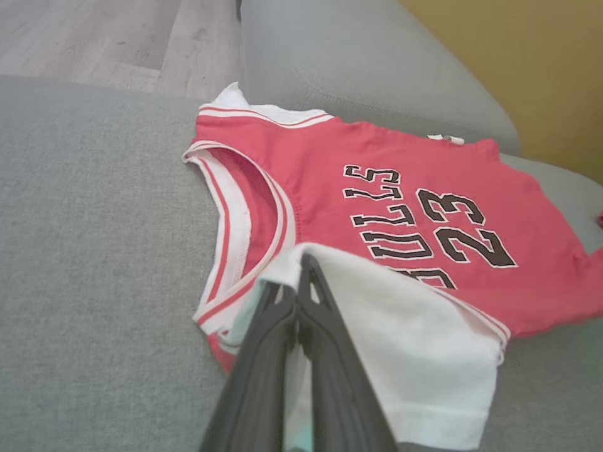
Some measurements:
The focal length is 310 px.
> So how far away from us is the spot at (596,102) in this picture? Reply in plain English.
The spot at (596,102) is at a depth of 60.8 centimeters.
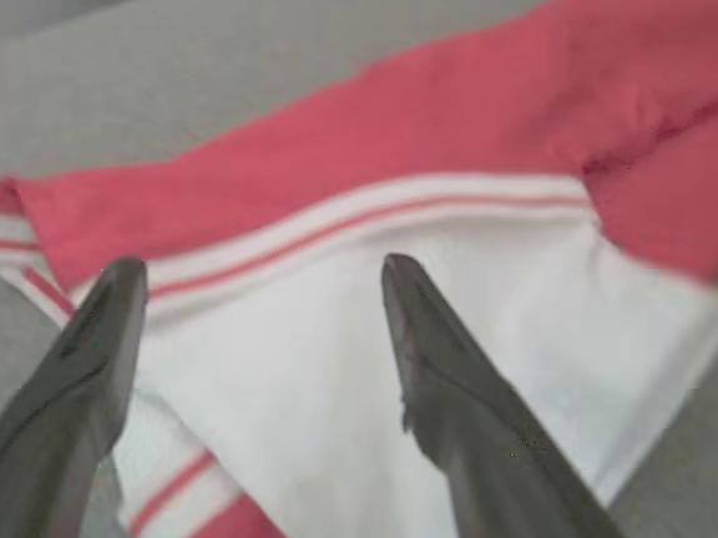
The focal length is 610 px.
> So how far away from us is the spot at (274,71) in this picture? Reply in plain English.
The spot at (274,71) is at a depth of 26.1 centimeters.
